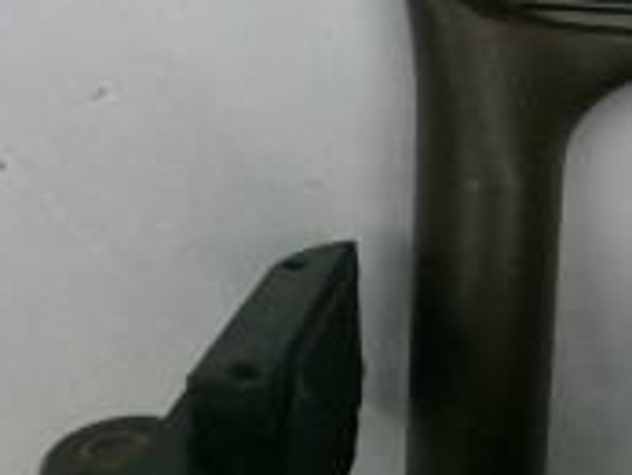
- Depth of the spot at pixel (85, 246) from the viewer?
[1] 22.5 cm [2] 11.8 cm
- 2
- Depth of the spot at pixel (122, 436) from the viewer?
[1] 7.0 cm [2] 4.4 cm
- 1
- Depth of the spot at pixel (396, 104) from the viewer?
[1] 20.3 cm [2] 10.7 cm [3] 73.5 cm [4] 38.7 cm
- 2
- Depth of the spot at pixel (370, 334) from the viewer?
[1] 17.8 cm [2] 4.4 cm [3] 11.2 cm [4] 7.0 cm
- 3
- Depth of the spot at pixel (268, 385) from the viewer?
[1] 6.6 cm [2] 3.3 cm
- 1
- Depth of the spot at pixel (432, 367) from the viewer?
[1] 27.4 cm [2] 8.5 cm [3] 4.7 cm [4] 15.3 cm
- 2
